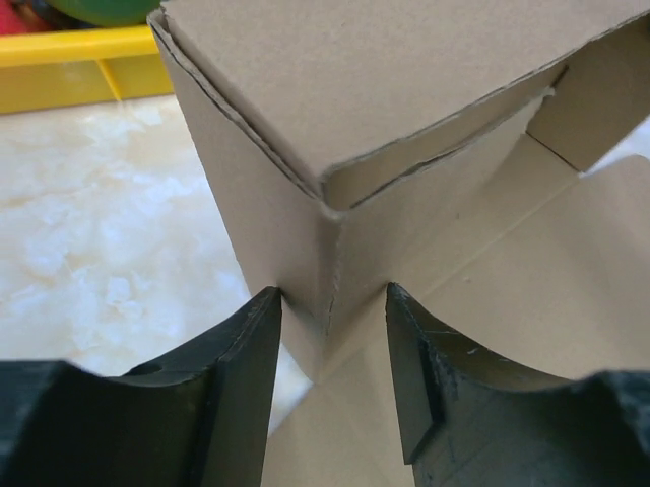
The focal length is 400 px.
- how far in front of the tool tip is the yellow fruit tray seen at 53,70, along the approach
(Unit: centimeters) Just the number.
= 15.6
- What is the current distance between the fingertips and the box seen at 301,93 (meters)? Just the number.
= 0.086
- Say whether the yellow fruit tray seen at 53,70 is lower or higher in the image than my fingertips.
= higher
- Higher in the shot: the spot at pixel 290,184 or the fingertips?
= the spot at pixel 290,184
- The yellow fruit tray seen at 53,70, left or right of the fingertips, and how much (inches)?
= 6.9 to the left
